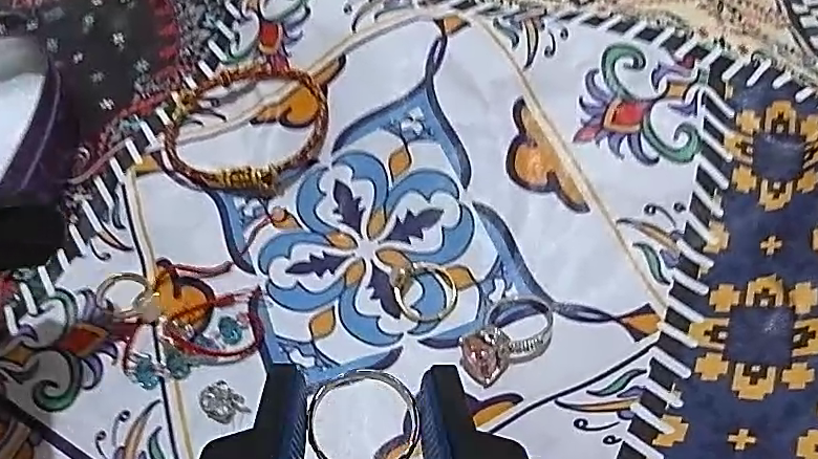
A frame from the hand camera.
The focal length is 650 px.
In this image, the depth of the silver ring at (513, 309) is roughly one hundred ninety-one millimetres.
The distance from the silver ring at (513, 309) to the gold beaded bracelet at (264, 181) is ninety-seven millimetres.
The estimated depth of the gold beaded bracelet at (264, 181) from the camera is two hundred twenty-nine millimetres.
